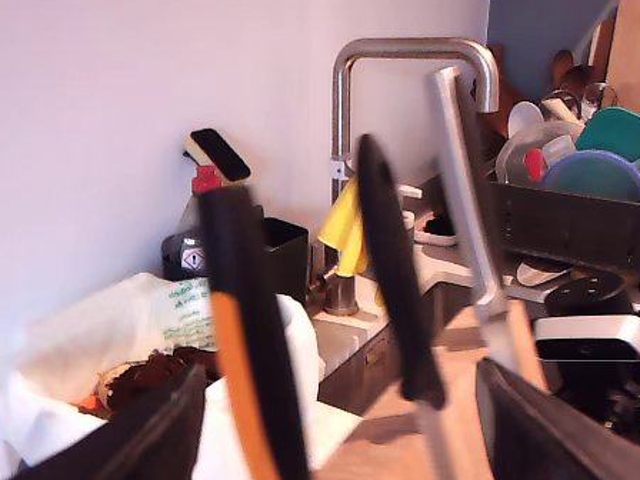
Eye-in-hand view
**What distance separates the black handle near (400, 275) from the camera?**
The black handle near (400, 275) sits about 26.4 cm away.

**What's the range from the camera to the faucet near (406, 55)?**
Its depth is about 76.6 cm.

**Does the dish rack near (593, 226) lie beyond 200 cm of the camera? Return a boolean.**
false

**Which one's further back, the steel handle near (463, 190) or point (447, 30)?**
point (447, 30)

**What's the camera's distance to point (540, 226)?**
Close to 99.2 cm.

